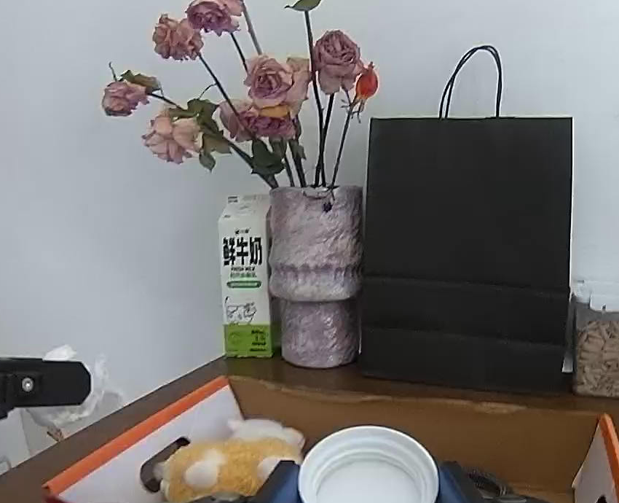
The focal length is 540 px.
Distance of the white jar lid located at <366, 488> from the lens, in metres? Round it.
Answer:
Looks like 0.12 m.
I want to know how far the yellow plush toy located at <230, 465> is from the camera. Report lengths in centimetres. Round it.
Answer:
Its depth is about 34 cm.
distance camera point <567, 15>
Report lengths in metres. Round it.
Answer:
0.62 m from the camera.
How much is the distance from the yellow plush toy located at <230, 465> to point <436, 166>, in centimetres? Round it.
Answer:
Somewhere around 43 cm.
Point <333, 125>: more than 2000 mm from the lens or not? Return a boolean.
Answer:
false
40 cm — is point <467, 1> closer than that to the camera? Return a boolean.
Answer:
false
